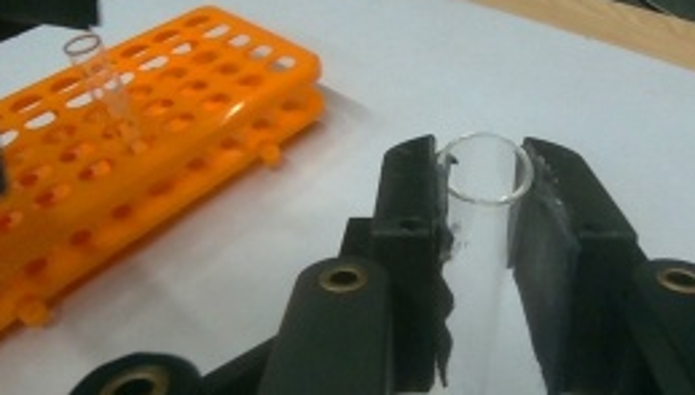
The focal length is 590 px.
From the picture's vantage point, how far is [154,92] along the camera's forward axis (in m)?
0.337

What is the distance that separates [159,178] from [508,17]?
28.2 centimetres

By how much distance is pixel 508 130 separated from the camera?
1.119 ft

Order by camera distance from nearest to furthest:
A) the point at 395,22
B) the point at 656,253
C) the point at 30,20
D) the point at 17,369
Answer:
the point at 30,20 < the point at 656,253 < the point at 17,369 < the point at 395,22

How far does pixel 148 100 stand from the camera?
332 mm

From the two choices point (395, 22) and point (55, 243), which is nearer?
point (55, 243)

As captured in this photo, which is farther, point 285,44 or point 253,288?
point 285,44

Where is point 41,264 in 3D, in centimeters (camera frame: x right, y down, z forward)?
(-14.0, 3.0, 29.1)

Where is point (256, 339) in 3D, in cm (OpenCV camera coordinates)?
(-3.9, 6.3, 27.1)

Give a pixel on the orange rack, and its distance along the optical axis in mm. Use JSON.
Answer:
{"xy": [162, 124], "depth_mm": 315}

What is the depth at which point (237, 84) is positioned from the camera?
1.101 ft

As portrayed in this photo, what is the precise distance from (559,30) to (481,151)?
1.223ft

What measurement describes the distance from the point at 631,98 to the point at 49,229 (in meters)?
0.324

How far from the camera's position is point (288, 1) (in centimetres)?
50.0

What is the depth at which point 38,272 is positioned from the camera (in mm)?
289

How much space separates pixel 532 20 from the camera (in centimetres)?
46.1

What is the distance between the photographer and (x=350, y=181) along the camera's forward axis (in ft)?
1.090

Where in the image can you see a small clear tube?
[100,84]

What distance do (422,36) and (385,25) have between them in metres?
0.035
